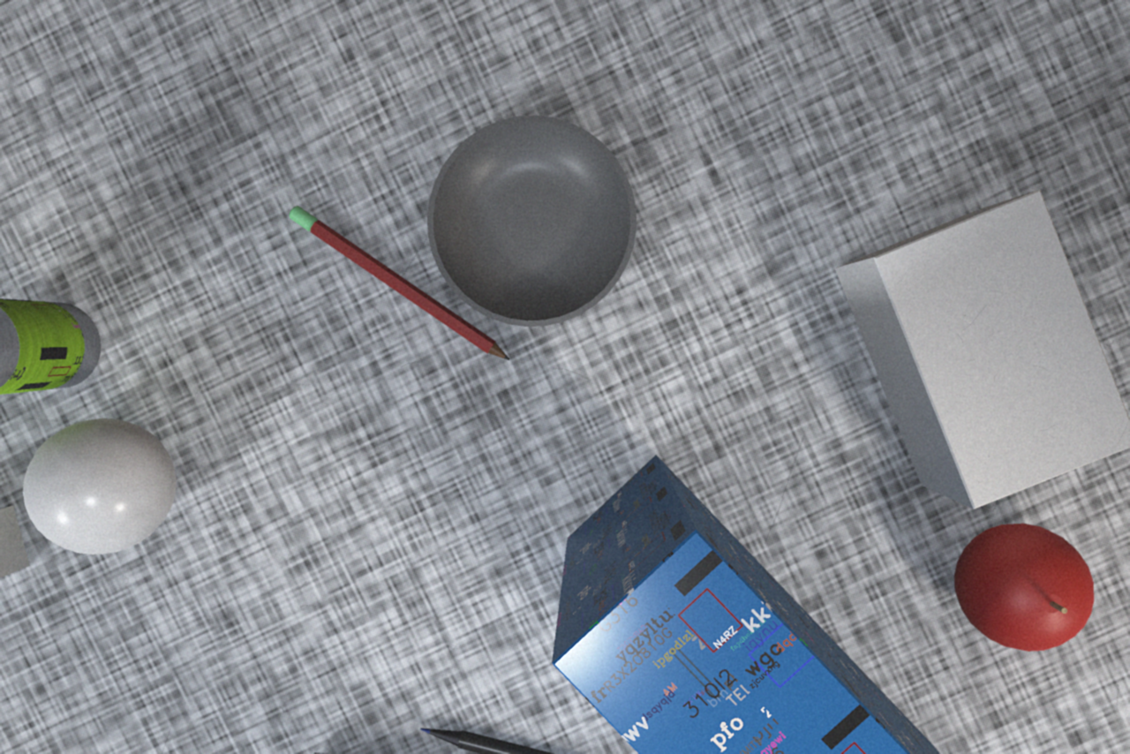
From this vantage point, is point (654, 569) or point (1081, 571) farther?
point (1081, 571)

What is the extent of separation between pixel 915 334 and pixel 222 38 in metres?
0.37

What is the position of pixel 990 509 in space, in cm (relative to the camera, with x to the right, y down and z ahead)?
(22.0, 6.9, 45.1)

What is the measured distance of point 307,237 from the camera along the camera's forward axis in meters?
0.46

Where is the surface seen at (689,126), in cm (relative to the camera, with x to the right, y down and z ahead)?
(6.4, -12.8, 44.6)

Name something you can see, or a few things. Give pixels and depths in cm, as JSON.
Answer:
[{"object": "ball", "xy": [100, 486], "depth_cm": 40.1}, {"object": "box", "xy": [987, 352], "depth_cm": 38.5}]

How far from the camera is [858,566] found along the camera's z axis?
45.4 cm

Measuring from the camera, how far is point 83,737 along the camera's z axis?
1.548 ft

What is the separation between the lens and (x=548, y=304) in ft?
1.45

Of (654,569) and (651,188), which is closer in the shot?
(654,569)

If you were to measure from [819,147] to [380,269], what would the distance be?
0.23m

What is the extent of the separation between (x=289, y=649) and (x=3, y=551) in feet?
0.51

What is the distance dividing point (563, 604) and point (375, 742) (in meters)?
0.20

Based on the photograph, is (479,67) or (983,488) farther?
(479,67)

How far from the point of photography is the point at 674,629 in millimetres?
279

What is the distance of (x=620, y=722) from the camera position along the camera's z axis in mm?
281

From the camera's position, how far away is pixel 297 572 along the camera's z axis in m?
0.46

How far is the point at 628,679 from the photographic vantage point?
11.05 inches
